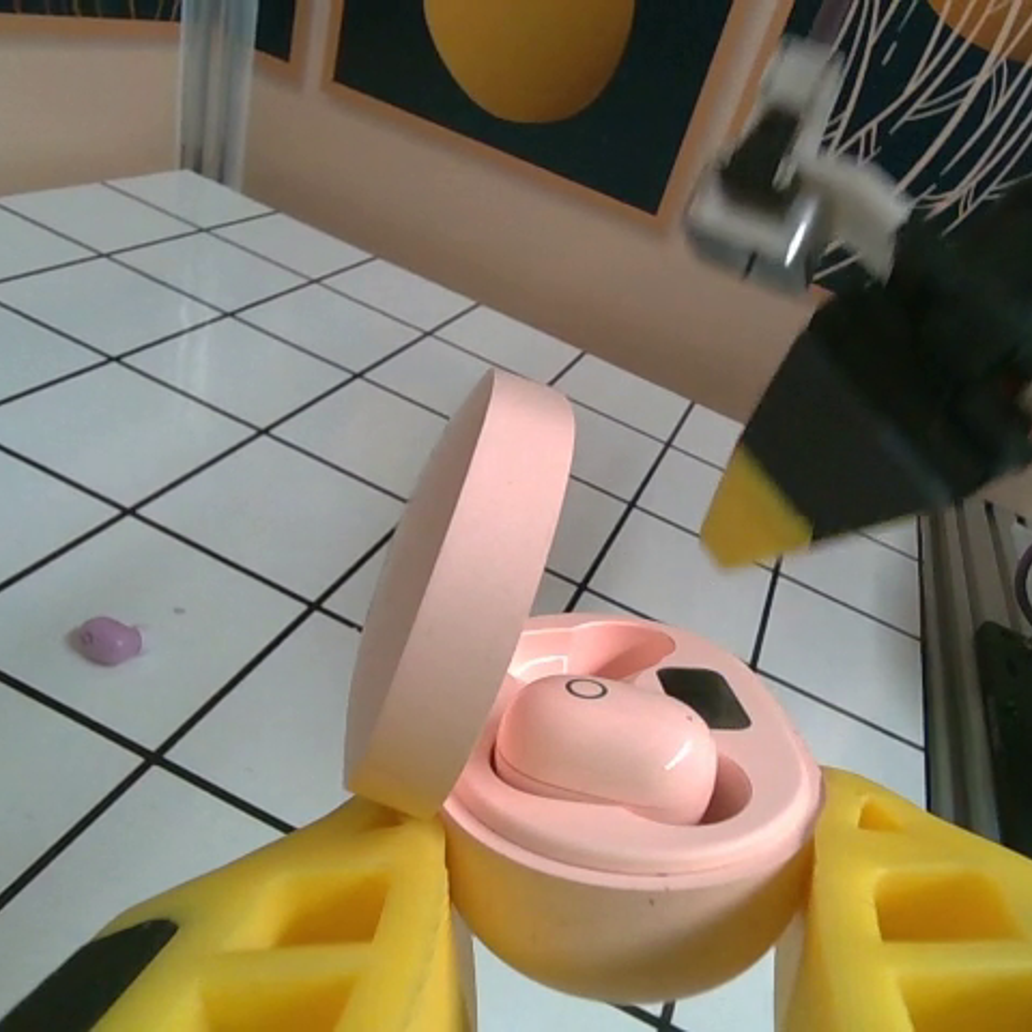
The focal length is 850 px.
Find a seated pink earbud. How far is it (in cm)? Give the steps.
Position in the image: (590, 740)
Opposite edges: (501, 720), (713, 767)
Span in the image = √((713 - 501)² + (767 - 720)²) = 217 px
Real span ≈ 2.0 cm
Depth = focal length × real span / span in the image = 850 × 2.0 / 217 = 7.8 cm
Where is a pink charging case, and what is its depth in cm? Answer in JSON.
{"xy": [613, 904], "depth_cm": 7.0}
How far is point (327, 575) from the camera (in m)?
0.40
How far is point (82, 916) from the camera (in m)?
0.25
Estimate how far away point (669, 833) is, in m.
0.07
